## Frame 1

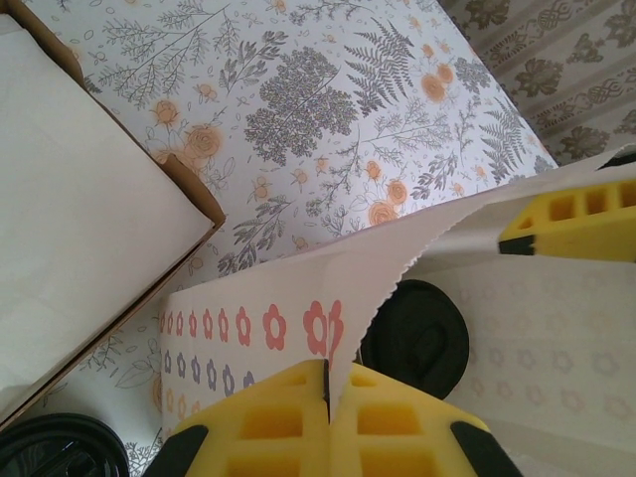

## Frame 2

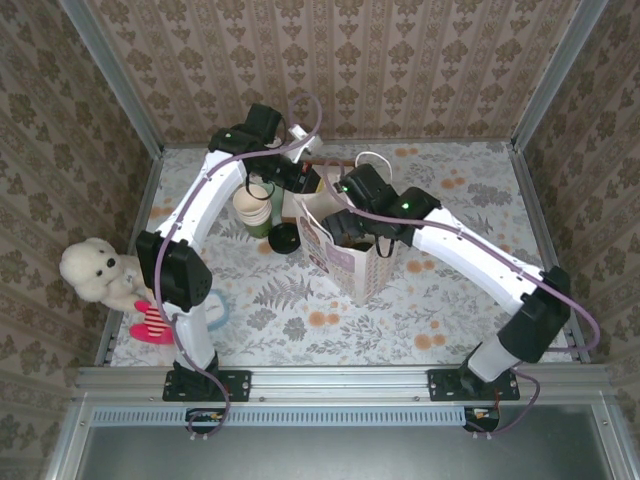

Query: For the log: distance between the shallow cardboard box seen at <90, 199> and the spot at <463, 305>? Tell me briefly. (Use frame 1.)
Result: It's about 26.0 centimeters.
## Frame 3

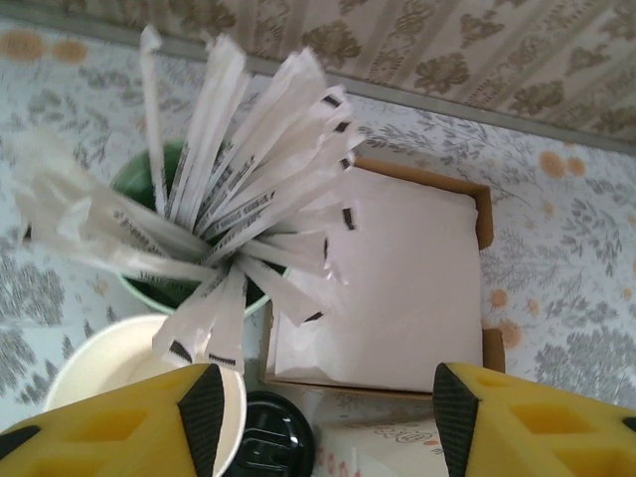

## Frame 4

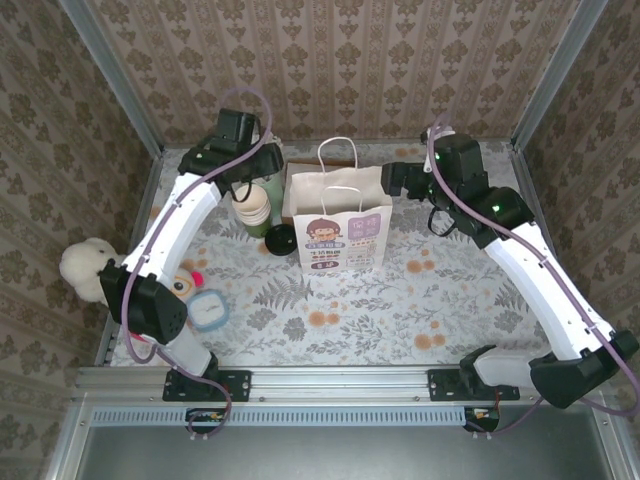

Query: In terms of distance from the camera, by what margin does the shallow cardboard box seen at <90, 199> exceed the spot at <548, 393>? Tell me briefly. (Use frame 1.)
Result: Looks like 3.4 centimeters.
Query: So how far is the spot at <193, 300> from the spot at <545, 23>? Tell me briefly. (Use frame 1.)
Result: 64.1 centimeters
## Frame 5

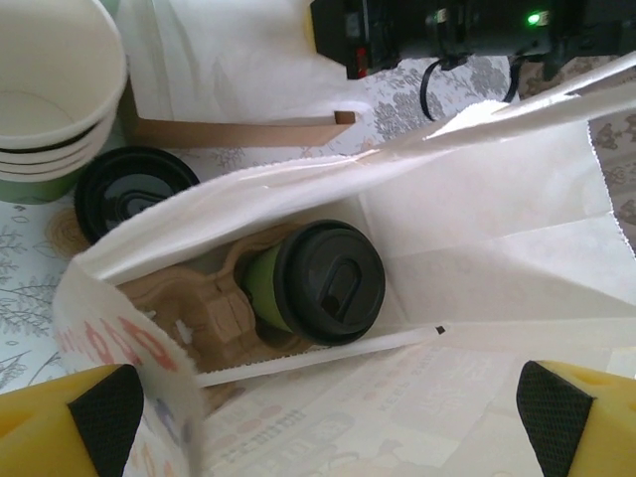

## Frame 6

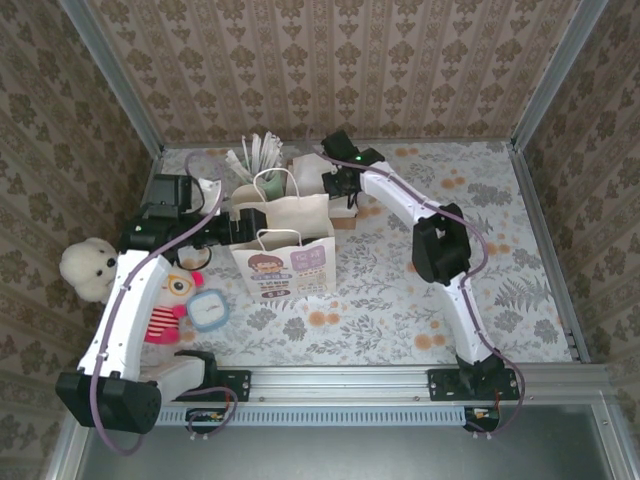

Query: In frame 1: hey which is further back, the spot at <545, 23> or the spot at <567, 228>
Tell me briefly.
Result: The more distant is the spot at <545, 23>.
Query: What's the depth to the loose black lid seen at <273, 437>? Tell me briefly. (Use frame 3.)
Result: Roughly 31.1 centimeters from the viewpoint.
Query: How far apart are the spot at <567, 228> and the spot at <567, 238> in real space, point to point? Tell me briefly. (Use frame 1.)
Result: My estimate is 0.9 centimeters.
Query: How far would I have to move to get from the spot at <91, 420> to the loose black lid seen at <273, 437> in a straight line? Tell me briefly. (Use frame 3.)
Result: About 27.6 centimeters apart.
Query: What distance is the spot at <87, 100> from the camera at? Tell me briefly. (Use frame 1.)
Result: Roughly 26.5 centimeters from the viewpoint.
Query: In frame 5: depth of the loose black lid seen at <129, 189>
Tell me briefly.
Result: The camera is 29.6 centimeters from the loose black lid seen at <129, 189>.
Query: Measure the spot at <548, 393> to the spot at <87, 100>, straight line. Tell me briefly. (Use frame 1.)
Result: approx 34.8 centimeters
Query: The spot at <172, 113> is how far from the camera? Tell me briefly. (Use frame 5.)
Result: 30.2 centimeters or so.
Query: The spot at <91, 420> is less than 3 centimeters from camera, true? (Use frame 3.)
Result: No.
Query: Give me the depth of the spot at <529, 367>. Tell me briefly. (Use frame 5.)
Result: The camera is 9.0 centimeters from the spot at <529, 367>.
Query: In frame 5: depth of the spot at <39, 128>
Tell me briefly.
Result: About 23.9 centimeters.
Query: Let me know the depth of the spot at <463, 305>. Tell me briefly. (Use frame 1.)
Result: I'd say 26.4 centimeters.
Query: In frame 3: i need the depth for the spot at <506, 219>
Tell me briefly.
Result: Its depth is about 46.2 centimeters.
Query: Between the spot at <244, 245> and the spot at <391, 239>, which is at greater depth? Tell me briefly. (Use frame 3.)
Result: Looks like the spot at <391, 239>.
